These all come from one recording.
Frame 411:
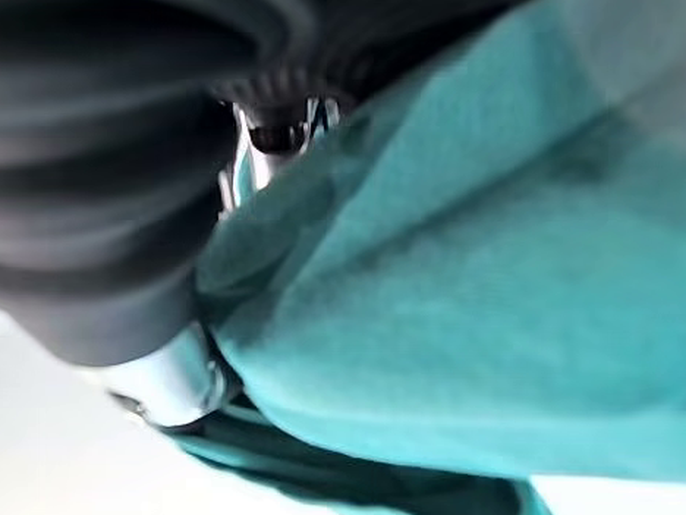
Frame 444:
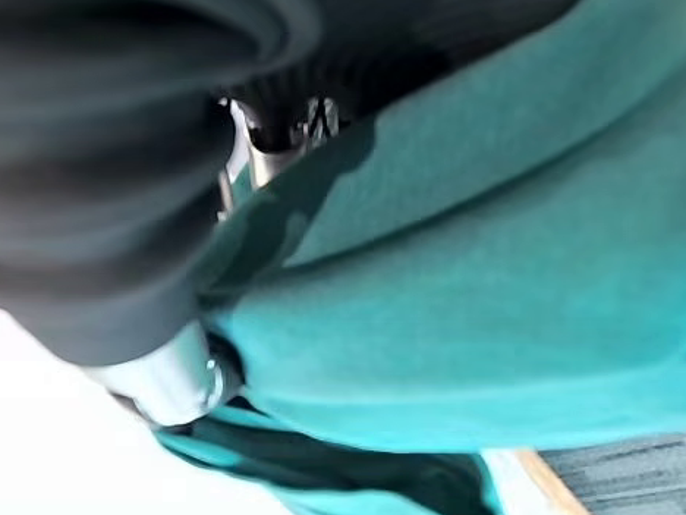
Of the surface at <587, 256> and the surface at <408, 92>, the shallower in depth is the surface at <587, 256>.
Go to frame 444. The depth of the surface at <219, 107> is 64 mm.
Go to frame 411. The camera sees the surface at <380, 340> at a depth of 80 mm.
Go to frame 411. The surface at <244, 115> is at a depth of 106 mm.
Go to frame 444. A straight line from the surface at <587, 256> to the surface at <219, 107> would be 55 mm long.
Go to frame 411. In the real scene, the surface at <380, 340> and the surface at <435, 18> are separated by 52 mm, point to point.
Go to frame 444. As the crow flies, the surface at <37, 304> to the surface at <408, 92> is 73 mm.
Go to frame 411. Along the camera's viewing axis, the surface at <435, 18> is 79 mm out.
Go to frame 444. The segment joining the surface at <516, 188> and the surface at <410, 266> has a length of 19 mm.
